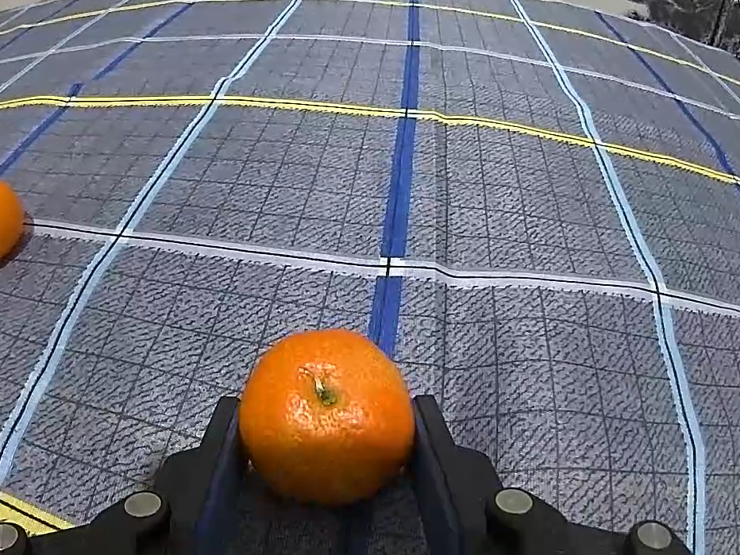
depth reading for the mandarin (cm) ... 9.5
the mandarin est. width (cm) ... 3.7
